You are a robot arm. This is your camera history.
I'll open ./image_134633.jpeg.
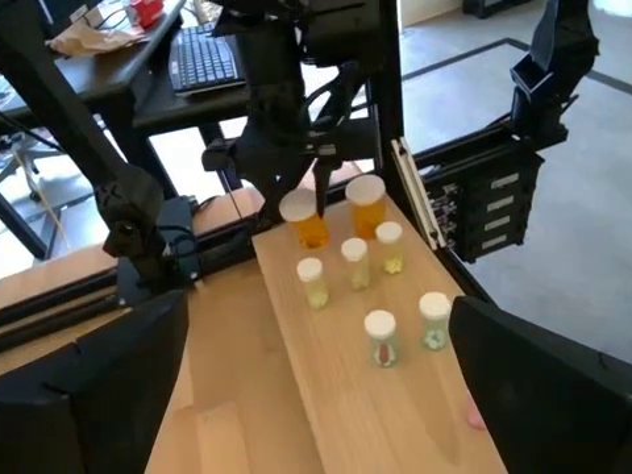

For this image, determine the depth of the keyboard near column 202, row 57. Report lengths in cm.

98.6 cm

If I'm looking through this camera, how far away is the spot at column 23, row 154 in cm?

271.7 cm

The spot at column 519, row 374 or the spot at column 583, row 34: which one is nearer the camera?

the spot at column 519, row 374

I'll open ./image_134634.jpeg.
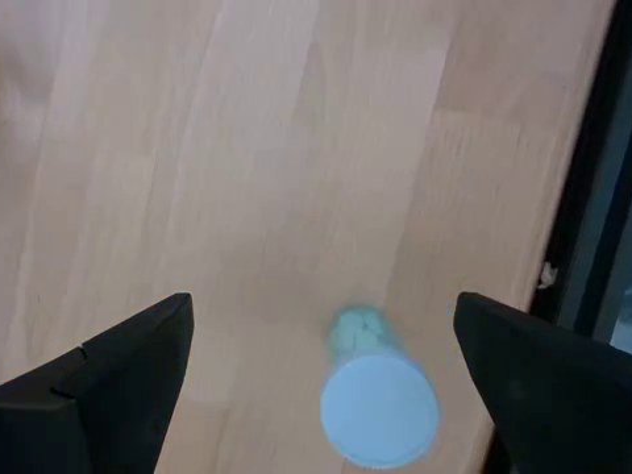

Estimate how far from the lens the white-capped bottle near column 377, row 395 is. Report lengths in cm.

9.6 cm

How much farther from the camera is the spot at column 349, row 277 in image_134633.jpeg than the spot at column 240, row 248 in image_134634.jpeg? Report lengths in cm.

32.5 cm

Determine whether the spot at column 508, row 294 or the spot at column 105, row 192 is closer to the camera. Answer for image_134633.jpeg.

the spot at column 105, row 192

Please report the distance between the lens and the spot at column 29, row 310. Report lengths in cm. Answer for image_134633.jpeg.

62.2 cm

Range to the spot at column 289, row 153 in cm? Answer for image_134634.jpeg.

15.6 cm

